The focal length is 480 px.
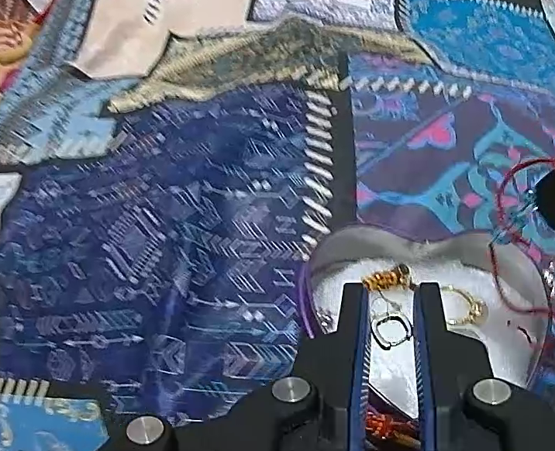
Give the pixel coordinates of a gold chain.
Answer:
(384,279)

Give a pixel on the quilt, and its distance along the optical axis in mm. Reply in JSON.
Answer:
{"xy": [160, 222], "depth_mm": 215}

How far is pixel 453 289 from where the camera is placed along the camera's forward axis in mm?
182

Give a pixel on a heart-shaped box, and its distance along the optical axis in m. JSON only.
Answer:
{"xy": [493, 262], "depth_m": 0.188}

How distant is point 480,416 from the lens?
2.86 inches

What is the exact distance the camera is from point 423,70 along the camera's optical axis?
30.4 centimetres

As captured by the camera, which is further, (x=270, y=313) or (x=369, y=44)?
(x=369, y=44)

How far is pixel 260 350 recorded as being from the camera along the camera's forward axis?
0.188 m

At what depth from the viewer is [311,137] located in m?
0.254

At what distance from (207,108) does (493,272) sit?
175 millimetres

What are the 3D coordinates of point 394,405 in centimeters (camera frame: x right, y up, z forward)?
(3.7, -6.2, 15.0)

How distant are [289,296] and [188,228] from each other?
0.054 meters

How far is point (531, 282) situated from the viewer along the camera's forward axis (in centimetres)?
18.2

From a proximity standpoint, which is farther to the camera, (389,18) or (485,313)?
(389,18)

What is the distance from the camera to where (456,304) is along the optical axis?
17.7 centimetres

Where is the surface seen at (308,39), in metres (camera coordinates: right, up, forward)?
(0.021, 0.146, 0.358)

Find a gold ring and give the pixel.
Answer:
[466, 308]

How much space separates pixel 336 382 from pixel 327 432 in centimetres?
1.3

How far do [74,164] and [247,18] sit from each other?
10.69 inches

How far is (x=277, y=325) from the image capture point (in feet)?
0.643

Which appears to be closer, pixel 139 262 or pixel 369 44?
pixel 139 262

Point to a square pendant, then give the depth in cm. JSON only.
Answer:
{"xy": [391, 329], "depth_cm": 17.3}
